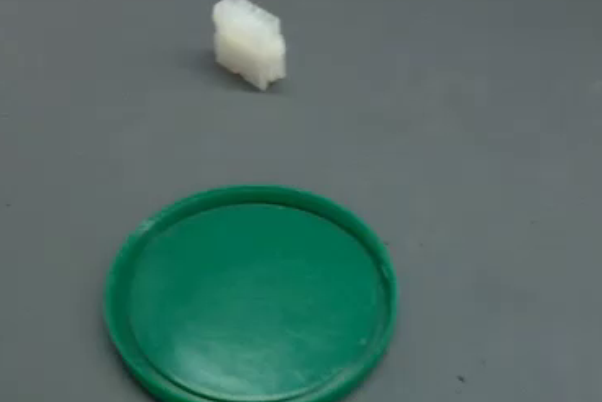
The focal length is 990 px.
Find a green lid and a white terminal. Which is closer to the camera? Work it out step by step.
Green lid: at (253, 293), depth ≈ 30.3 cm
White terminal: at (250, 43), depth ≈ 35.7 cm
Comparison: 30.3 < 35.7
Closer: green lid
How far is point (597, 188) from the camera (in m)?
0.333
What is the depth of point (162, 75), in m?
0.369
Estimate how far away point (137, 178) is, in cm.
33.6
